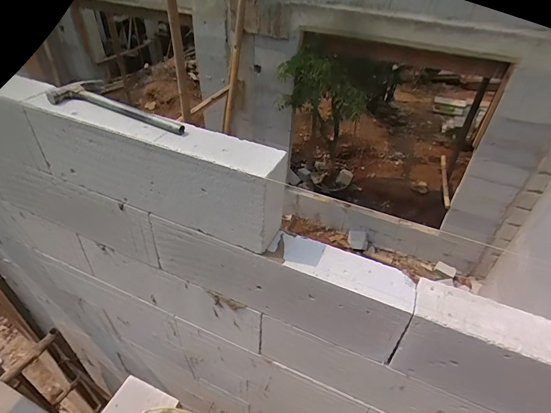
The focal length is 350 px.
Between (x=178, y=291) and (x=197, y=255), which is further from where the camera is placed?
(x=178, y=291)

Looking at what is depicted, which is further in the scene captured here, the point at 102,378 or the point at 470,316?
the point at 102,378

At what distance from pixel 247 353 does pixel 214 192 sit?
0.572m

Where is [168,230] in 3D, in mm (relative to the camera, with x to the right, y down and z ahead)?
(-258, 58, 846)

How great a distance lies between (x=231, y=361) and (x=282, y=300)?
44.3cm

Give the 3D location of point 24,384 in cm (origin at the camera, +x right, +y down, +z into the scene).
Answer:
(-117.9, 83.5, 165.8)

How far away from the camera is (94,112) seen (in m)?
0.791

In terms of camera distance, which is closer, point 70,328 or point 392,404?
point 392,404

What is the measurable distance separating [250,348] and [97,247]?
55.2cm

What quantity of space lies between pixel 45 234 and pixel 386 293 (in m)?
1.117

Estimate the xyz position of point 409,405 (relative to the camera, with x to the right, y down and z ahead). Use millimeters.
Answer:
(324, 481, 855)

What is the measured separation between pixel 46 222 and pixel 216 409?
41.26 inches

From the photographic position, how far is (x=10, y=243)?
4.578ft

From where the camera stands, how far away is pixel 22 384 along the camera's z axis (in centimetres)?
163.8

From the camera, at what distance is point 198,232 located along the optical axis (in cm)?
80.1

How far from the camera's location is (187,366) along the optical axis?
4.449 feet

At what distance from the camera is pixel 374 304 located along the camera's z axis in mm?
693

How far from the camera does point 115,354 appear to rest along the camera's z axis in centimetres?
171.1

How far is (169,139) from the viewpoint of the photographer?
0.714m

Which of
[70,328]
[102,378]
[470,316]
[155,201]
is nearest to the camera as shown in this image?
[470,316]

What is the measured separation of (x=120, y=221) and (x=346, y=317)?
2.022 ft

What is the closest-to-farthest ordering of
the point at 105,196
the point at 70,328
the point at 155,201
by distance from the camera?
1. the point at 155,201
2. the point at 105,196
3. the point at 70,328

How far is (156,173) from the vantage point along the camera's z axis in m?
0.754
